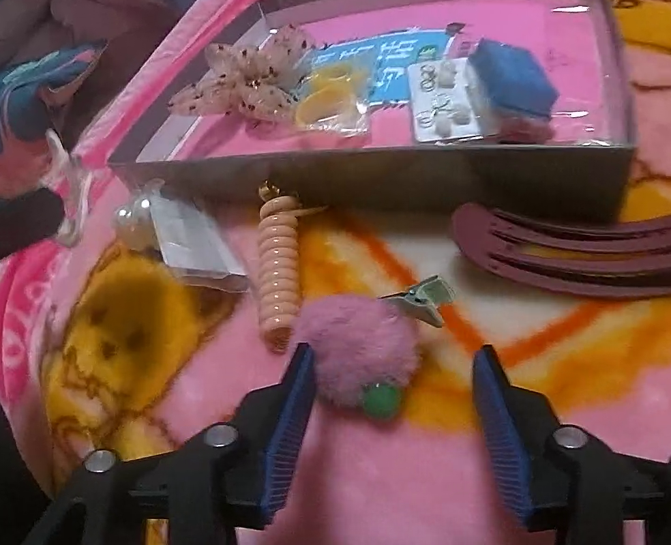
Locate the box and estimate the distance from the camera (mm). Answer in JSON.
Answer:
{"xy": [371, 173], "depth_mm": 161}

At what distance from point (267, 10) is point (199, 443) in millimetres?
395

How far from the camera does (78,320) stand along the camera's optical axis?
0.770ft

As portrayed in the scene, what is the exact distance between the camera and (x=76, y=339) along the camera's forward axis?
22.6 centimetres

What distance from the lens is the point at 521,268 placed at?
0.441 ft

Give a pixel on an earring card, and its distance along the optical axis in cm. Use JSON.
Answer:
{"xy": [443, 108], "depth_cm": 18.5}

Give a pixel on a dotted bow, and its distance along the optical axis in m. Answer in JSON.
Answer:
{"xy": [256, 84], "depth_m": 0.252}

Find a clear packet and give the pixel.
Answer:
[194,241]

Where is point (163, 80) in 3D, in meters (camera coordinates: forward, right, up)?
(0.428, -0.211, 0.221)

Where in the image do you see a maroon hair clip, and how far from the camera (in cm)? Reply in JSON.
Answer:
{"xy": [590, 241], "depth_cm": 12.9}

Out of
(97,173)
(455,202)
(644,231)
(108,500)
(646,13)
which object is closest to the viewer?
(108,500)

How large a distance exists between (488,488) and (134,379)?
167 millimetres

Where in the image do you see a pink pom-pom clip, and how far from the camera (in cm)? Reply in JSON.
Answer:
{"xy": [358, 350], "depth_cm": 12.5}

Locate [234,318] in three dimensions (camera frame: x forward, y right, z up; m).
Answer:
(0.181, -0.045, -0.020)

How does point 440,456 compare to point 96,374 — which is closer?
point 440,456

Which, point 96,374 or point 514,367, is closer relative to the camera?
point 514,367

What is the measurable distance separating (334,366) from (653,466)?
93 millimetres

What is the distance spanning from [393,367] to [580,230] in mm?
85

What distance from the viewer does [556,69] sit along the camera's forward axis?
187 millimetres

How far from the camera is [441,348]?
0.139 m

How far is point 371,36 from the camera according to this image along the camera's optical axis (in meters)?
0.277

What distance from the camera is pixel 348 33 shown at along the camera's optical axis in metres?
0.297

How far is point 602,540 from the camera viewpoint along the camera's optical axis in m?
0.045
